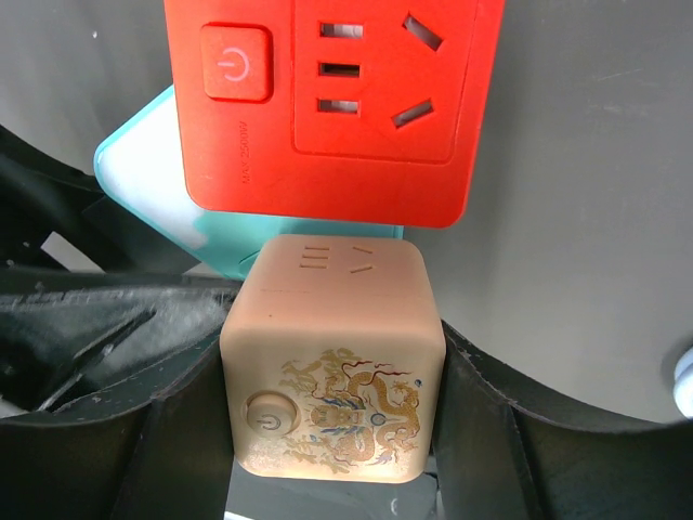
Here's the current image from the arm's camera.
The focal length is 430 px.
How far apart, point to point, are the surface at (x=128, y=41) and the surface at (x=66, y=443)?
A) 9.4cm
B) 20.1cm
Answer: B
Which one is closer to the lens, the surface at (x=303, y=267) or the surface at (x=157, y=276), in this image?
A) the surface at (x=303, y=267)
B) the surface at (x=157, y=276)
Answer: A
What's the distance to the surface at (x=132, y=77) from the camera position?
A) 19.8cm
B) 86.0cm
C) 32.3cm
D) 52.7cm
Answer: A
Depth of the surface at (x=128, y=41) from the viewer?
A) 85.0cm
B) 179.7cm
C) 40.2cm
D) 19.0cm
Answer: D
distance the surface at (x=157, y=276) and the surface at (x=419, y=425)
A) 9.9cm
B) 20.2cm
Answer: A
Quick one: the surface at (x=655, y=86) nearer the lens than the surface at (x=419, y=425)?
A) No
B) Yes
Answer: A
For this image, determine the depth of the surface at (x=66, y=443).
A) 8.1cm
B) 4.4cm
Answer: B
